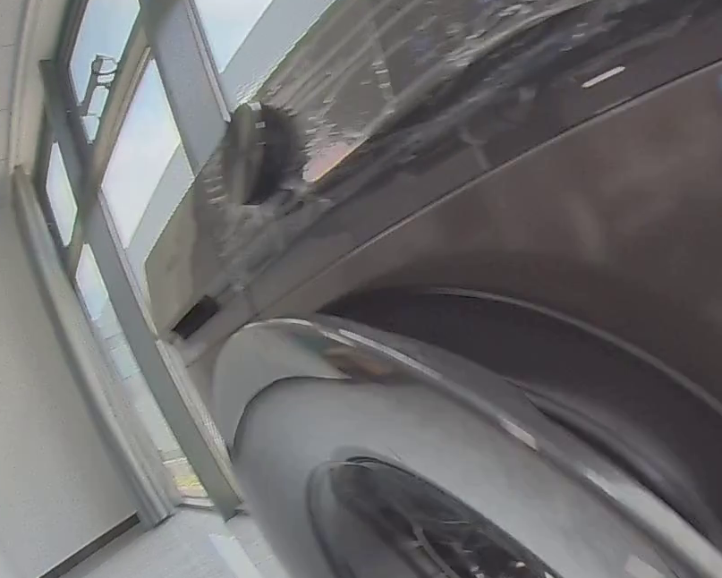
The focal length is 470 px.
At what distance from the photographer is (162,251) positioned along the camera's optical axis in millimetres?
448

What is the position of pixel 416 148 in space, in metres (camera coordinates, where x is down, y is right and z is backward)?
(-0.060, 0.022, -0.197)

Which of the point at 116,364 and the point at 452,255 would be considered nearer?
the point at 452,255

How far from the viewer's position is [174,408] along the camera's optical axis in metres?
2.508

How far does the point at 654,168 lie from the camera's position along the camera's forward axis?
134 mm

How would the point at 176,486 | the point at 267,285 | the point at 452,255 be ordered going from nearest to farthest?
the point at 452,255
the point at 267,285
the point at 176,486

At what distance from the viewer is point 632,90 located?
13.3 centimetres

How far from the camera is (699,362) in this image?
0.137 m

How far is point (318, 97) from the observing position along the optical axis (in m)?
0.235

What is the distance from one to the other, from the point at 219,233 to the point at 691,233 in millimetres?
291

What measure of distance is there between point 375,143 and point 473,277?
2.90 inches

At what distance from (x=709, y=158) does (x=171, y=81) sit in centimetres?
159.8

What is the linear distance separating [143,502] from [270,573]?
212.8 cm

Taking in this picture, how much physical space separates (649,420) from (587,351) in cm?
4.0

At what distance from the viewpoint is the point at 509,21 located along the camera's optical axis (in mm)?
150

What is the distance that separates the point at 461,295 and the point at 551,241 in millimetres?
52

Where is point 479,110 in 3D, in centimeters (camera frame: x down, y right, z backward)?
(-6.9, 4.2, -17.1)

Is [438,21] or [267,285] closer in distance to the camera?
[438,21]

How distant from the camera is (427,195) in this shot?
0.204m

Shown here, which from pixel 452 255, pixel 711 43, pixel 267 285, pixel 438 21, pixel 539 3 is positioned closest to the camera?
pixel 711 43

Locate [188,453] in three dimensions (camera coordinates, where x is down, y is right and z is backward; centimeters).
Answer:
(87.3, -99.9, -253.7)

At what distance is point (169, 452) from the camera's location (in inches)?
127.94
